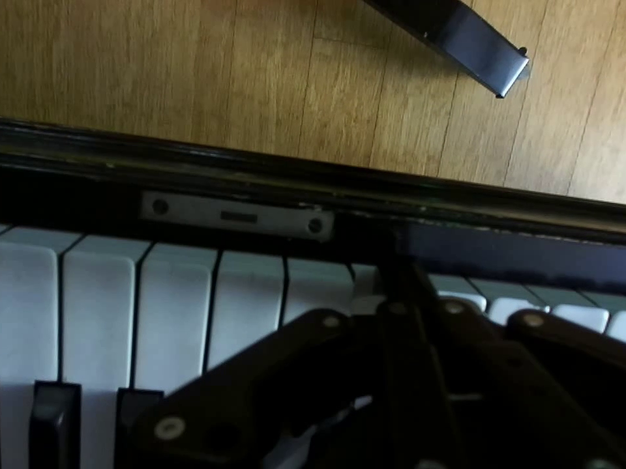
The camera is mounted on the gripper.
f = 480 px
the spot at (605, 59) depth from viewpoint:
0.872 m
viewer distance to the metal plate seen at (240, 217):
0.171 m
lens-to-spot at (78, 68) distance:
0.821 m
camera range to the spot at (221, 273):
0.157 m
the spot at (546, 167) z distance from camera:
0.922 m
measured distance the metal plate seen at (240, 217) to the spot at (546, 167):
0.896 m
